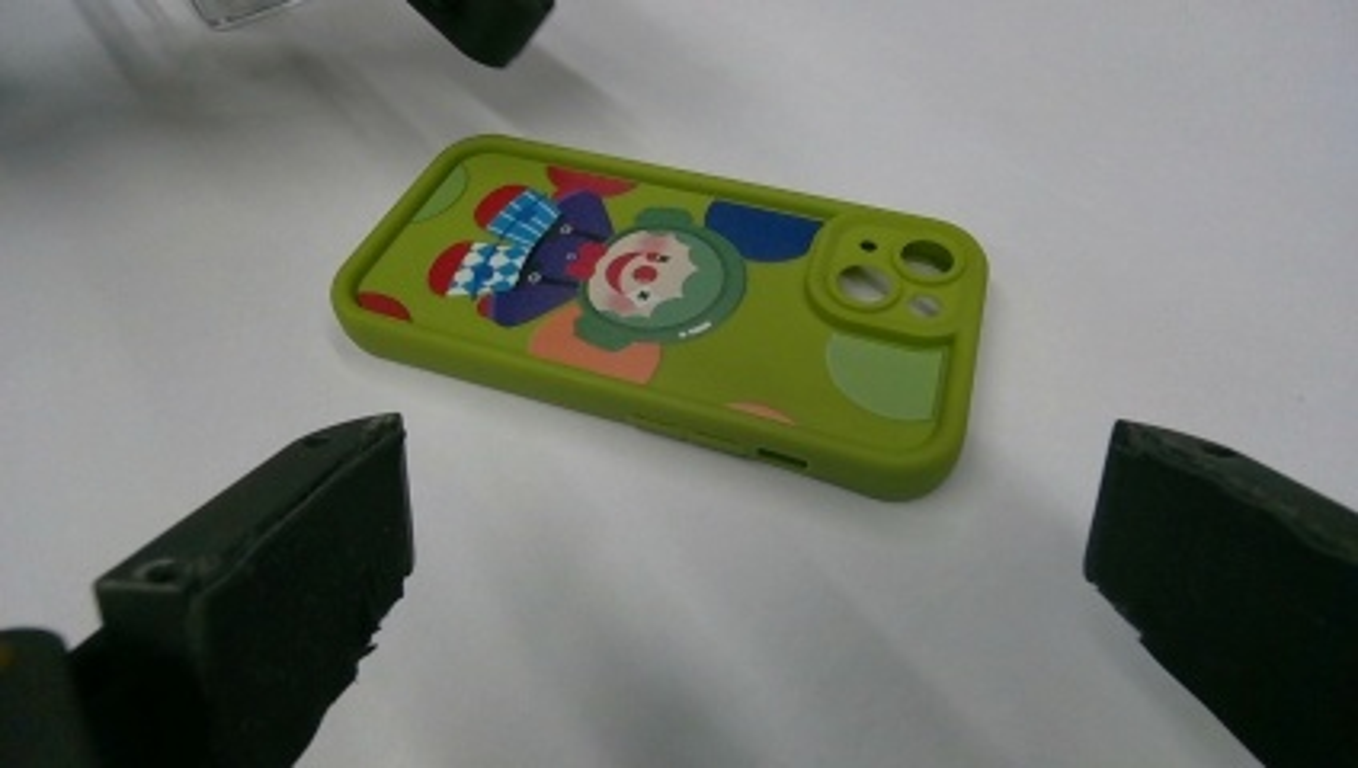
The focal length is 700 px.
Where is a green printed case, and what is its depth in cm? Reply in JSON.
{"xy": [741, 315], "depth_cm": 16.1}
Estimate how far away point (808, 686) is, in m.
0.124
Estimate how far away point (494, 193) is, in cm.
19.0
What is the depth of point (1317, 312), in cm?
16.6
